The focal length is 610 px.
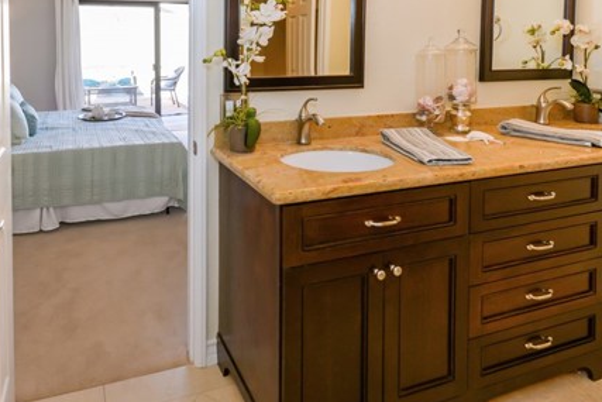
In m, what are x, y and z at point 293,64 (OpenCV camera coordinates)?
(-0.03, -0.53, 2.34)

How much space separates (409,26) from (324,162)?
2.50ft

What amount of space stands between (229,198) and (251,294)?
40 cm

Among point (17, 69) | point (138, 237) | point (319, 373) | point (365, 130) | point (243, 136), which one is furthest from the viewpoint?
point (17, 69)

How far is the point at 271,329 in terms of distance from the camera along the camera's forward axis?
177 cm

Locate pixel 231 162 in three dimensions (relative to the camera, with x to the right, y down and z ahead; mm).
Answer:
(-229, -127, 2031)

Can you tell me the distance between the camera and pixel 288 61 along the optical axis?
7.62ft

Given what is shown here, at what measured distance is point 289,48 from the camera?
7.60 ft

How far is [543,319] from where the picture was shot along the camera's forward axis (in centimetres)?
213

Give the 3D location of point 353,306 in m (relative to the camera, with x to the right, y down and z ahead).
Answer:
(0.15, 0.31, 1.78)

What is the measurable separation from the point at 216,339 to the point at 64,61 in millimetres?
6752

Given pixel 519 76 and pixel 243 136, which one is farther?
pixel 519 76

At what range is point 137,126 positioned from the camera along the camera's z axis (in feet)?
17.2

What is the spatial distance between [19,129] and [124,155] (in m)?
0.76

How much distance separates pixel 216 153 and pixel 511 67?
147 centimetres

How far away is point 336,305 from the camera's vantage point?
1.75 metres

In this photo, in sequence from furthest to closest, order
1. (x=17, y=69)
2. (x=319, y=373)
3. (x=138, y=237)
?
(x=17, y=69) > (x=138, y=237) > (x=319, y=373)

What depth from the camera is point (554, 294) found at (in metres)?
2.13

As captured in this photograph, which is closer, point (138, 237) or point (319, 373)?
point (319, 373)

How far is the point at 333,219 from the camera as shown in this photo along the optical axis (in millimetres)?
1704

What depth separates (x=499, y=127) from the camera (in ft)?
8.51

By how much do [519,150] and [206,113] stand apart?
116 cm

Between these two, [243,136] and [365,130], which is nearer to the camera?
[243,136]
